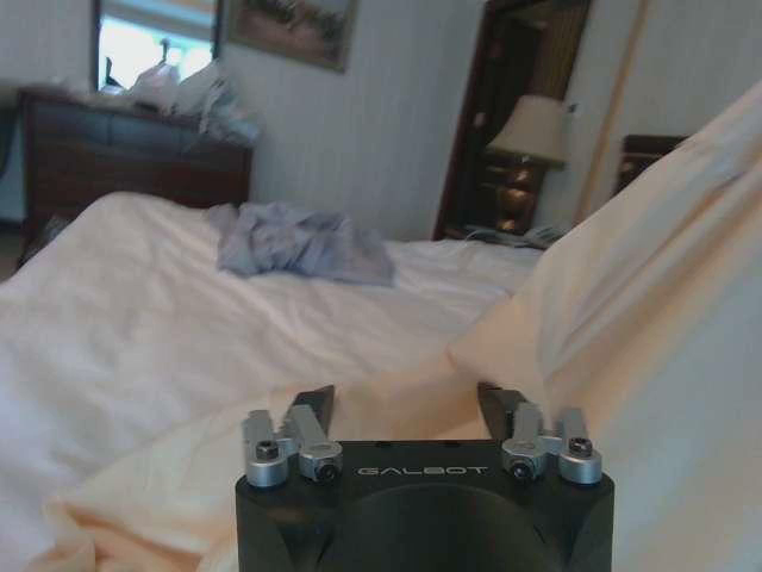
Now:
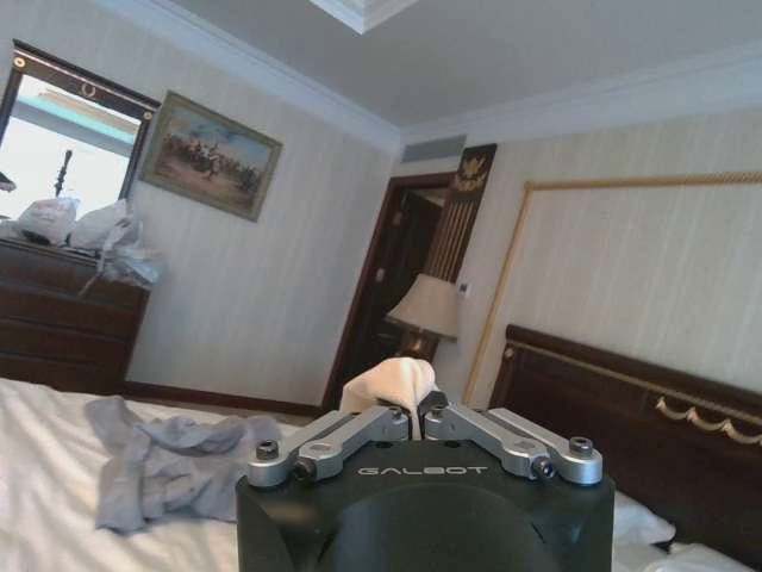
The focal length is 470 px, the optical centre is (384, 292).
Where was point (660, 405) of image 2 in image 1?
out of view
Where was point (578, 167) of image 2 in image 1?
out of view
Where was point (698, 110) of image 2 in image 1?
out of view
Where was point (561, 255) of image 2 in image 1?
[697, 38]
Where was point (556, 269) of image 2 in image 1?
[689, 58]
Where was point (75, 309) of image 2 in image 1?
[191, 171]
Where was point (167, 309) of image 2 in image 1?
[272, 172]
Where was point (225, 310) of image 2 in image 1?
[325, 169]
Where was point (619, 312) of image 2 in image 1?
out of view
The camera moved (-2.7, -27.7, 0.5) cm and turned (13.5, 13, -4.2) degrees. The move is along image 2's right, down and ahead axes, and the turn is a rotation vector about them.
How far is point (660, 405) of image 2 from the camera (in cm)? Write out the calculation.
In image 1: out of view, so can't triangulate
Depth ≈ 175.8 cm
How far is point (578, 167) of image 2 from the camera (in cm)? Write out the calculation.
In image 1: out of view, so can't triangulate
Depth ≈ 237.8 cm
